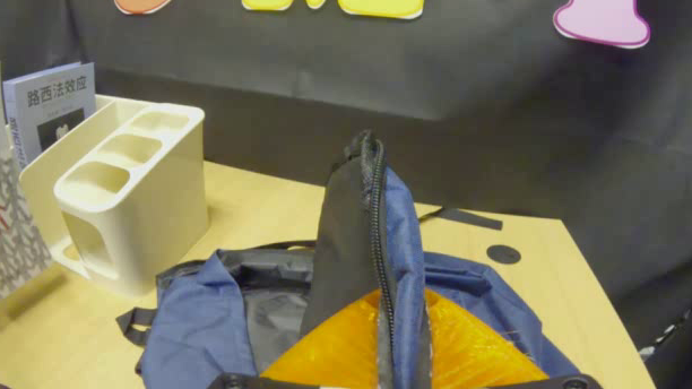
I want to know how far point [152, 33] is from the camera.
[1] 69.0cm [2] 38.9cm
[1]
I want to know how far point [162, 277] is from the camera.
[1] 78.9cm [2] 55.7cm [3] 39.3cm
[3]
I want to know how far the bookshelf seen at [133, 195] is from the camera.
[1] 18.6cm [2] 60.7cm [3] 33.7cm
[3]
